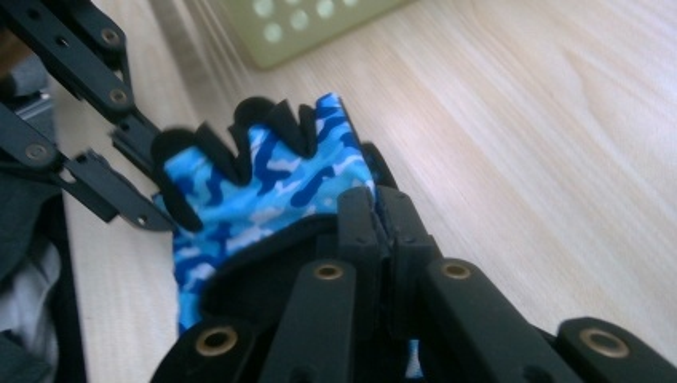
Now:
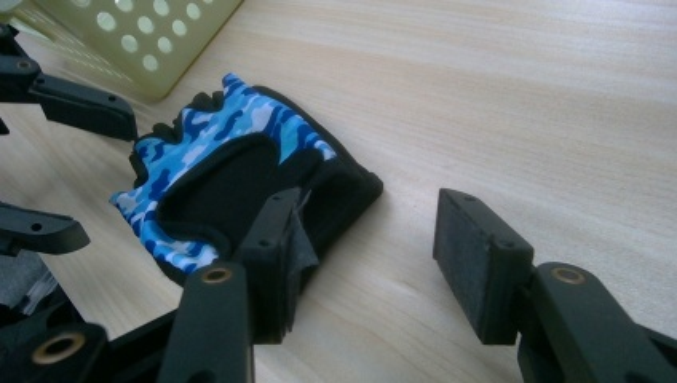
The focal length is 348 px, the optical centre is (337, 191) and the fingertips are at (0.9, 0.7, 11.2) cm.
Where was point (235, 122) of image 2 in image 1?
[322, 182]
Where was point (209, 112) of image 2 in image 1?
[295, 155]
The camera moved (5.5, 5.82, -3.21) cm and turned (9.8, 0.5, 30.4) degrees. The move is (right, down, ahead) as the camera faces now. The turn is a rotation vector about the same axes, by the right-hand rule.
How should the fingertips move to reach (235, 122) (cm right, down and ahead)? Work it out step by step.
In image 1: (322, 182)
Lens distortion: small
With the camera's turn undone = (322, 182) rotated by (-9.8, -0.5, -30.4) degrees = (332, 249)
Disparity in y = 249 - 122 = 127 px
Pixels from centre = 249 - 191 = 58 px
Depth = (focal length · move down - pixels from centre · move ahead) / disparity = (348 · 5.82 - 58 · (-3.21)) / 127 = (2025.36 - (-186.18)) / 127 = 2211.54 / 127 = 17.4 cm
Right of the camera = (x - centre x) · depth / focal length = (235 - 337) · 17.4 / 348 = -5.1 cm
Down from the camera = (y - centre y) · depth / focal length = (122 - 191) · 17.4 / 348 = -3.4 cm
From the fingertips = (right, down, depth) - fingertips = (-5.1, -3.4, 17.4) - (0.9, 0.7, 11.2) = (-6.0, -4.1, 6.2) cm
Is that point where the fingertips would close? no
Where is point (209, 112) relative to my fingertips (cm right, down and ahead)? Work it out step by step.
In image 1: (295, 155)
Lens distortion: small
With the camera's turn undone = (295, 155) rotated by (-9.8, -0.5, -30.4) degrees = (295, 239)
Disparity in y = 239 - 112 = 127 px
Pixels from centre = 239 - 191 = 48 px
Depth = (focal length · move down - pixels from centre · move ahead) / disparity = (348 · 5.82 - 48 · (-3.21)) / 127 = (2025.36 - (-154.08)) / 127 = 2179.44 / 127 = 17.2 cm
Right of the camera = (x - centre x) · depth / focal length = (209 - 337) · 17.2 / 348 = -6.3 cm
Down from the camera = (y - centre y) · depth / focal length = (112 - 191) · 17.2 / 348 = -3.9 cm
From the fingertips = (right, down, depth) - fingertips = (-6.3, -3.9, 17.2) - (0.9, 0.7, 11.2) = (-7.2, -4.6, 6.0) cm
Is that point where the fingertips would close? no
